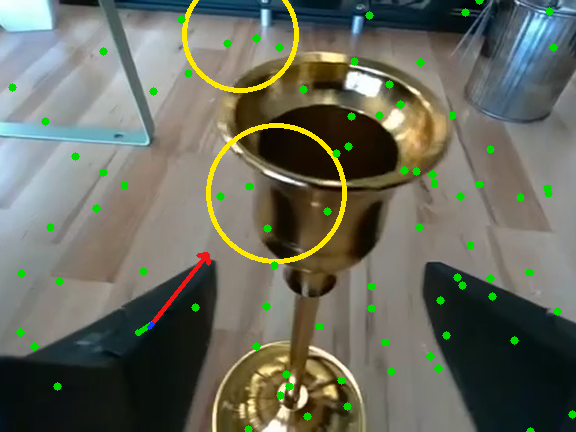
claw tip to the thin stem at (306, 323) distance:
1.1 cm
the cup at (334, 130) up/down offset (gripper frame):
4.6 cm up
